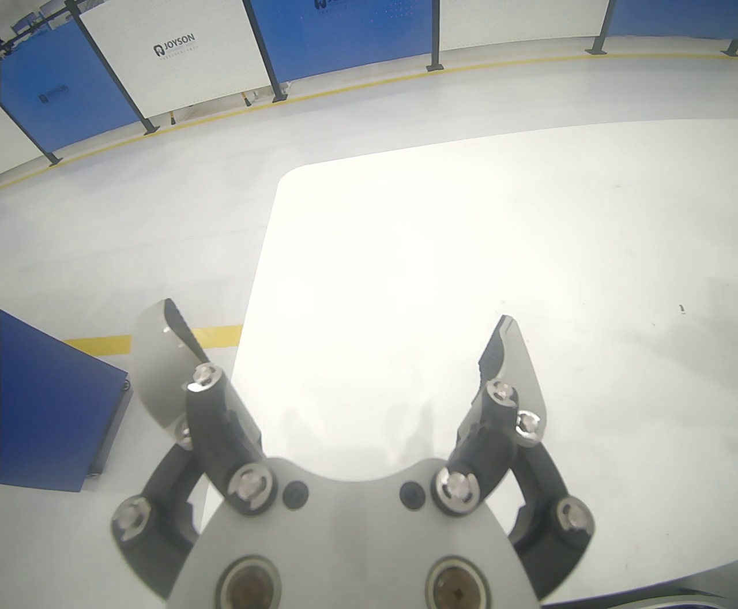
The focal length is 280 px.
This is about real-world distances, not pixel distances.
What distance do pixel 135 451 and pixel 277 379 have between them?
1161 millimetres

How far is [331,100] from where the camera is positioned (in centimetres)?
242.9

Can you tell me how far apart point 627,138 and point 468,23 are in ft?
8.872

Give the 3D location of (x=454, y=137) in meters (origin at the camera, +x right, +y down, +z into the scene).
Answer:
(0.617, -1.071, 1.740)

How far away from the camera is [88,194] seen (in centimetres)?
229.6

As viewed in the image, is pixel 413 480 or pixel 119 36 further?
pixel 119 36

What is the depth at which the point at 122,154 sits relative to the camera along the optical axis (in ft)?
8.751

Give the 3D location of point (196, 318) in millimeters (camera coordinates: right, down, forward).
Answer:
(-761, 65, 1283)

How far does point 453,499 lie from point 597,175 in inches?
20.92

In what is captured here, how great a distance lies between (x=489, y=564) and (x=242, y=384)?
29.2cm

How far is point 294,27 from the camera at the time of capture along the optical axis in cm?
218.8

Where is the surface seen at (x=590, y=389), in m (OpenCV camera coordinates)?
(0.208, 0.077, 0.238)

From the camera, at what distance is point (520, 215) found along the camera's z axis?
36.9 cm

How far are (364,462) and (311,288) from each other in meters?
0.209

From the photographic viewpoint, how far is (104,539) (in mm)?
867

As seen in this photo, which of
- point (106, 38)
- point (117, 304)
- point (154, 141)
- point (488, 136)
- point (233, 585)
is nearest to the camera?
point (233, 585)

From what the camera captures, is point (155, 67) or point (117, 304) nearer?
point (117, 304)

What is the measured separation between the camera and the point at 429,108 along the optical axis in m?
2.019

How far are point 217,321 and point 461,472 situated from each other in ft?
4.467

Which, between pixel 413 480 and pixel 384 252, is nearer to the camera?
pixel 413 480

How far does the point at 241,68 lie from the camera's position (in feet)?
8.063

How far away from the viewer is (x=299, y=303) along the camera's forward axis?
347mm

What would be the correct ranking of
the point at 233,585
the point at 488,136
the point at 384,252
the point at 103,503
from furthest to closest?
the point at 103,503, the point at 488,136, the point at 384,252, the point at 233,585
